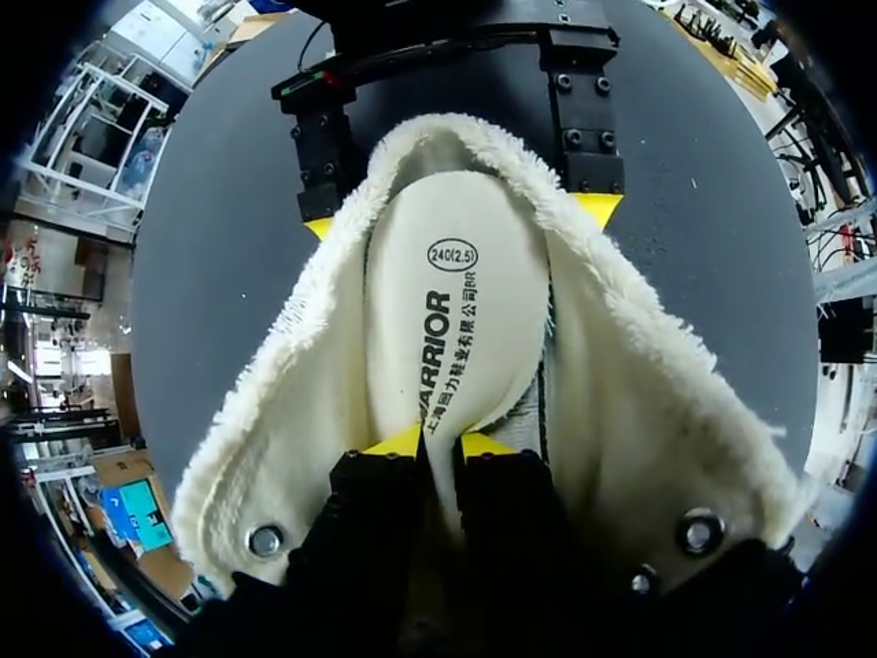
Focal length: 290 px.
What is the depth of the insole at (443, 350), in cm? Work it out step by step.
Actual size: about 5.9 cm
Edge pixels: (367, 350), (541, 350)
Size in the image = 541 - 367 = 174 px
Depth = focal length * actual size / size in the image = 290 * 5.9 / 174 = 9.8 cm
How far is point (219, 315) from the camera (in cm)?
15.1
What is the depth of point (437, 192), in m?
0.094
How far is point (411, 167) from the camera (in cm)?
9.3
